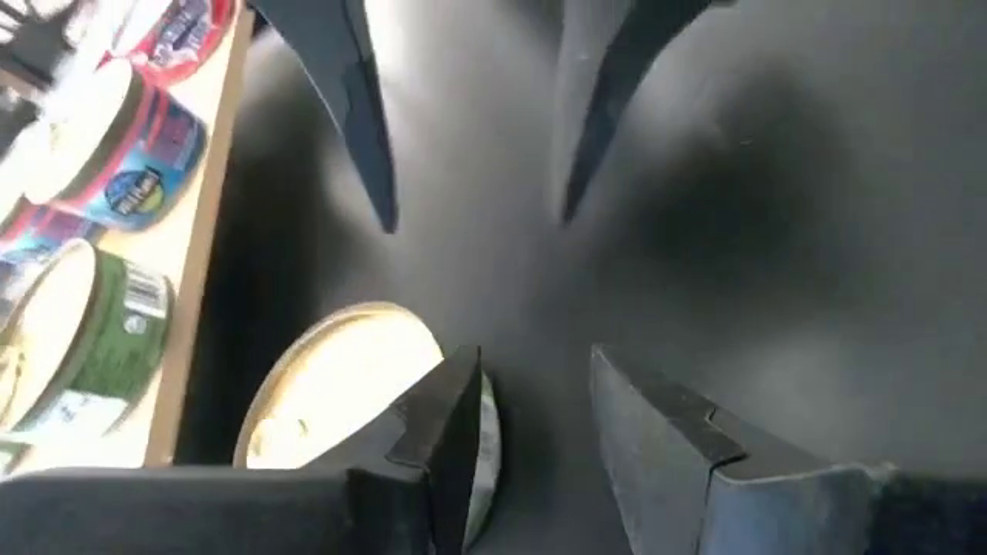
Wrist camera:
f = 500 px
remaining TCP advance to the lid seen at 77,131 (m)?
0.16 meters

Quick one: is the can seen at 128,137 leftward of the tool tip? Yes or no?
yes

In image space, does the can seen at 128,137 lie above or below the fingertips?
above

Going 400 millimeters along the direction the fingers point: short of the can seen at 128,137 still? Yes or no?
no

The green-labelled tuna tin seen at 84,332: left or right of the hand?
left

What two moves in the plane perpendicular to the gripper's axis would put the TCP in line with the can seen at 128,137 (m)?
left: 0.18 meters, then up: 0.04 meters

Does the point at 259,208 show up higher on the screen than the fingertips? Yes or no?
yes

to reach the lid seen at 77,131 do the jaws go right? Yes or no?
no

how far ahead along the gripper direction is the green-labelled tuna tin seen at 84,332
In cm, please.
7 centimeters

